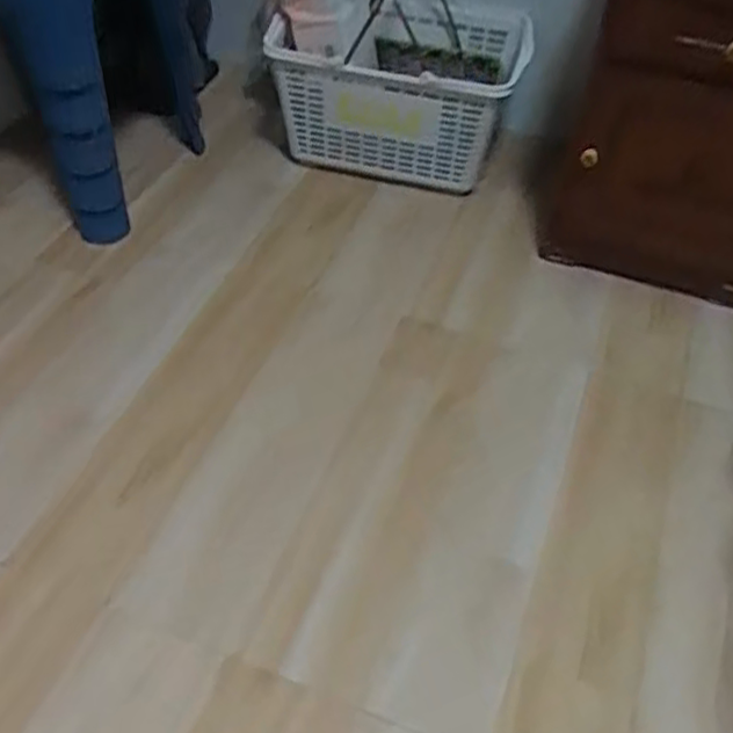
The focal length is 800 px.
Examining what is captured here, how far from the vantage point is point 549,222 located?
1.212 metres

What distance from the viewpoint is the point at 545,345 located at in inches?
46.04

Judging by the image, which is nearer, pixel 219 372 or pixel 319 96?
pixel 219 372

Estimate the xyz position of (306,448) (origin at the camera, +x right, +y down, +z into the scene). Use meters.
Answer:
(-0.076, 0.105, 1.017)

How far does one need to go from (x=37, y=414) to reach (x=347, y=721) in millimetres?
571

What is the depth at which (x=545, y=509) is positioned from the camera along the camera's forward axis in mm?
978

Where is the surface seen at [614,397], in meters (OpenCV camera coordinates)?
(0.346, 0.043, 1.109)

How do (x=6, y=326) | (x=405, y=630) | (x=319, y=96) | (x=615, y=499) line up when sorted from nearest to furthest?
1. (x=405, y=630)
2. (x=615, y=499)
3. (x=6, y=326)
4. (x=319, y=96)

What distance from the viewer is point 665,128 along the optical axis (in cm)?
109.9

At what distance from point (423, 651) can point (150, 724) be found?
0.302 meters

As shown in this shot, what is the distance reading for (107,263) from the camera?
1.214 meters

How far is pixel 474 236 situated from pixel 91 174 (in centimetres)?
60.2

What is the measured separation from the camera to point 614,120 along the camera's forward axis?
42.36 inches

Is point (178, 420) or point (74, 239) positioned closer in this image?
point (178, 420)

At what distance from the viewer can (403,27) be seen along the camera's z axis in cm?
127.3

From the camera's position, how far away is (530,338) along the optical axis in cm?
118.3

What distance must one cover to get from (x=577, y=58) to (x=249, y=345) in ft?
2.323

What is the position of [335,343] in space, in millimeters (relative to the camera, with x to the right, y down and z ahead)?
(-43, -32, 1126)

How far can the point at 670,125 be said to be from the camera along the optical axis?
1.097 metres

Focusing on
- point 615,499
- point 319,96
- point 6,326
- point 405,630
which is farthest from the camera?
point 319,96

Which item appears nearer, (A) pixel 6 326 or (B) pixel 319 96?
(A) pixel 6 326

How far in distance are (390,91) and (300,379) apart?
47.9 centimetres

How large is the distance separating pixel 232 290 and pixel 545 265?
485 millimetres
